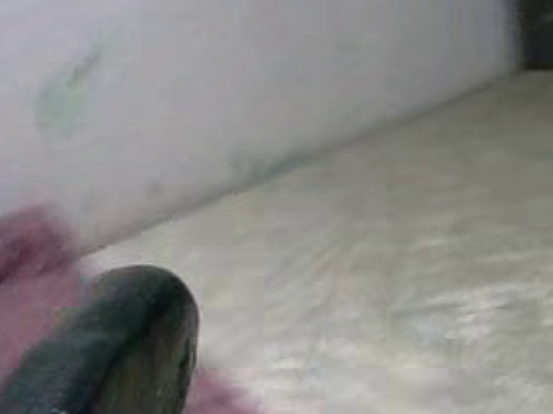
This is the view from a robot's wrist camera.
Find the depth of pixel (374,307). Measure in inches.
Approximately 37.0 inches.
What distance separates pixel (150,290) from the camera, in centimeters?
Roughly 9.3 centimeters.
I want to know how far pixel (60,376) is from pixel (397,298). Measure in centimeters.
approx 89.5 centimeters
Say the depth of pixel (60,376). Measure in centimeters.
7.2 centimeters from the camera.
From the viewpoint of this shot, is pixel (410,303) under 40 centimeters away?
No
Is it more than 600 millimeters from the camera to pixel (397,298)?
Yes
